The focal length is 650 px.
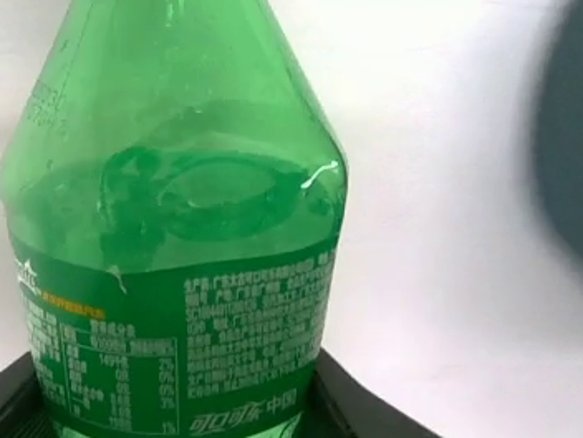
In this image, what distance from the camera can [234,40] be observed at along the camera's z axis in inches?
3.82

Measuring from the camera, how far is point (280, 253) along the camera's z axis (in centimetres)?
9.8

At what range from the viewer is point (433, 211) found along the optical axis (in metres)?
0.214

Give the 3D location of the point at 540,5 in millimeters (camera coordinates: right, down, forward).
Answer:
(66, -57, 187)

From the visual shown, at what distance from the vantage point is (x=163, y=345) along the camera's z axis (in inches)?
3.73

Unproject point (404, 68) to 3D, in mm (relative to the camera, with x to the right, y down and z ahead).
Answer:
(30, -41, 186)

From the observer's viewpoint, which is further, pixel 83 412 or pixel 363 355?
pixel 363 355

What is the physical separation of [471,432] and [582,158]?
0.462ft

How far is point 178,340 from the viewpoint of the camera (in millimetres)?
95

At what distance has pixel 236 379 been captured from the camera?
101 mm

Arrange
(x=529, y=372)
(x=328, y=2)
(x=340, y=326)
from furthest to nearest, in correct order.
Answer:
1. (x=529, y=372)
2. (x=340, y=326)
3. (x=328, y=2)

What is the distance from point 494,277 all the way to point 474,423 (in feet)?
0.259

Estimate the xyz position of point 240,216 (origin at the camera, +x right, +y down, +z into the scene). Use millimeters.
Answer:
(-7, 0, 93)

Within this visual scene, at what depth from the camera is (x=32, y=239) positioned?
0.093m

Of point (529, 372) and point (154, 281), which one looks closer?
point (154, 281)

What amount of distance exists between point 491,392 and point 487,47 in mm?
145

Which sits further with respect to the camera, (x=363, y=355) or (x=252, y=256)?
(x=363, y=355)

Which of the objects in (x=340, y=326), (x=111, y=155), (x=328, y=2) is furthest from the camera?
(x=340, y=326)

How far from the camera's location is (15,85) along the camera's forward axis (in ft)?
0.516

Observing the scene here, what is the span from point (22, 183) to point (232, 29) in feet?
0.127

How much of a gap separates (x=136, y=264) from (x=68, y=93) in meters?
0.027

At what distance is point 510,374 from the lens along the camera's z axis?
26.7cm

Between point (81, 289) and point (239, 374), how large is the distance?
2.8cm
